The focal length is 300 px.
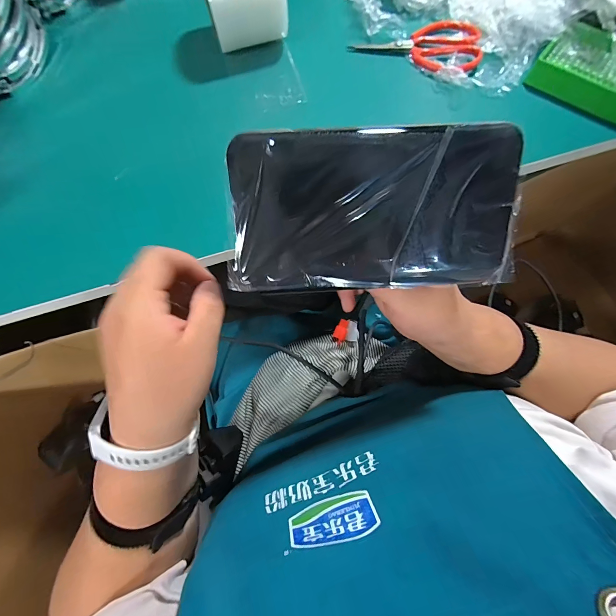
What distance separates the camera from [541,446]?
18.7 centimetres

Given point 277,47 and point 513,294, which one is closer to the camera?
point 277,47

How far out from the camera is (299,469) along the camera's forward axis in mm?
260

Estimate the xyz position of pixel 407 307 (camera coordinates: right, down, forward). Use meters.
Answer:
(0.071, 0.000, 0.211)

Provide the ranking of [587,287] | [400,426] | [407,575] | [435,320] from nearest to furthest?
[407,575] < [435,320] < [400,426] < [587,287]

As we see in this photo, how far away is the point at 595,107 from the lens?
36.2cm

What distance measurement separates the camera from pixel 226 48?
0.389 metres

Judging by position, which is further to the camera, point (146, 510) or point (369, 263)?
point (146, 510)

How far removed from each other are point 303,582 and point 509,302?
1.060 metres

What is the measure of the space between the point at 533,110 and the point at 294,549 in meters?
0.559

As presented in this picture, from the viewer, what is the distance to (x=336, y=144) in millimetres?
156

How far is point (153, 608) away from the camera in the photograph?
8.50 inches

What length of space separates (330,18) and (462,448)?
57.7cm

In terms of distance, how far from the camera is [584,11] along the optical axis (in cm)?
35.3

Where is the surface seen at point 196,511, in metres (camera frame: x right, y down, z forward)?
(-0.100, 0.183, 0.267)

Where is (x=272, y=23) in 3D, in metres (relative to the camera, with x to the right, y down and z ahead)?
(-0.045, -0.360, 0.377)

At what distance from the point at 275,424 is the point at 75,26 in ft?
2.145

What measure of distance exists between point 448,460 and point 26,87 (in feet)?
2.192

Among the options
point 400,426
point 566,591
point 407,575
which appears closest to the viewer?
point 566,591

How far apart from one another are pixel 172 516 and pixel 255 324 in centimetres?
32.0

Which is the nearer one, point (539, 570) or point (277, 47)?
point (539, 570)

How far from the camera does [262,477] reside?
276mm

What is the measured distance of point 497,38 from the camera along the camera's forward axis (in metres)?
0.389
